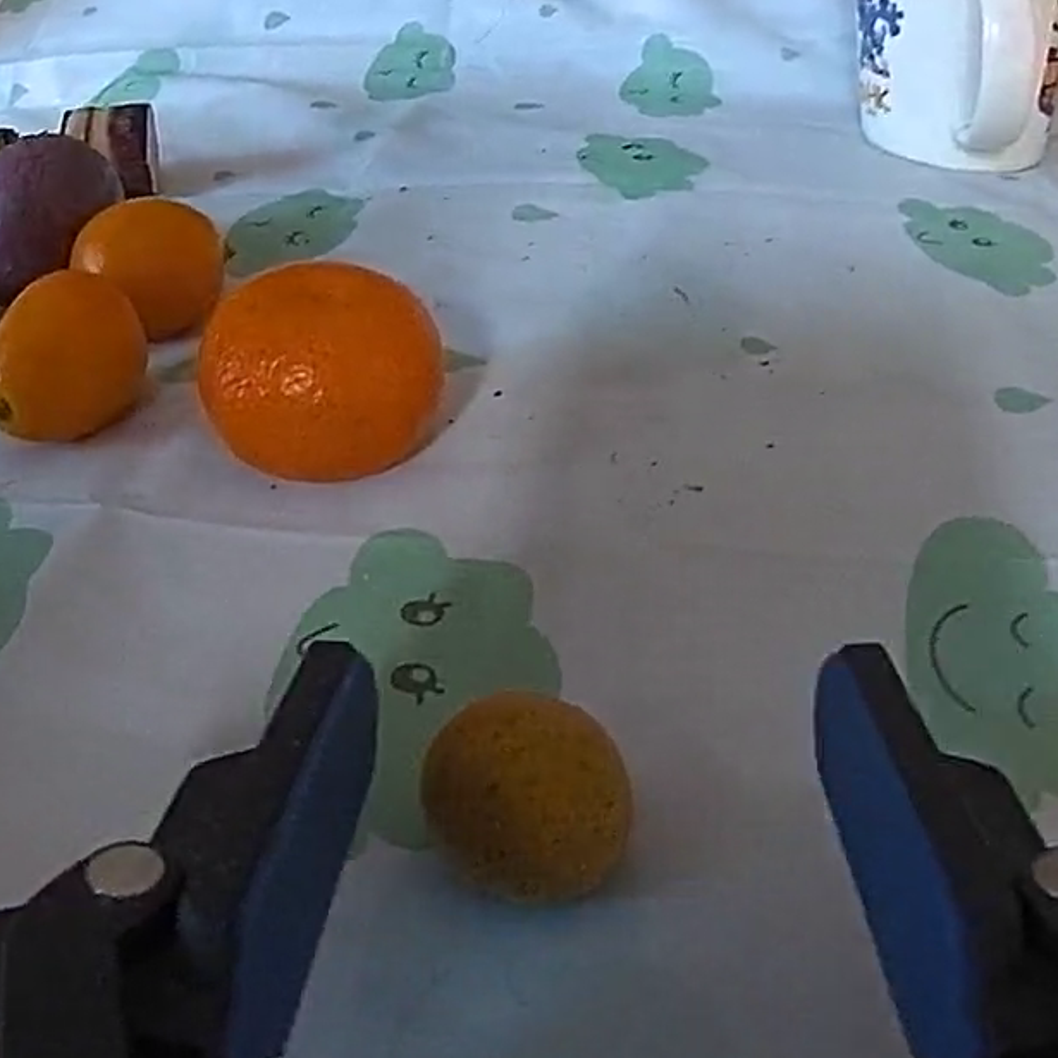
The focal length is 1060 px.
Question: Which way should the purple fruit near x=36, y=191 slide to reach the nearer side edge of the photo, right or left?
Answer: left

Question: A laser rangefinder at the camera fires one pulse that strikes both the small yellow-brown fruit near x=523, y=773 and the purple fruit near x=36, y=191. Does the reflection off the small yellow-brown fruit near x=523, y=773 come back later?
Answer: no

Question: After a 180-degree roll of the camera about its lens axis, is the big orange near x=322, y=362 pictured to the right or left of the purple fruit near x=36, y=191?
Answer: left

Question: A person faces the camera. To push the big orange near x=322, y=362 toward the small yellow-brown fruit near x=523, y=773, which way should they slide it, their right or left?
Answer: left

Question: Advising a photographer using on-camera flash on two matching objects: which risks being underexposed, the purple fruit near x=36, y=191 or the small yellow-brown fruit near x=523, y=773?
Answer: the purple fruit

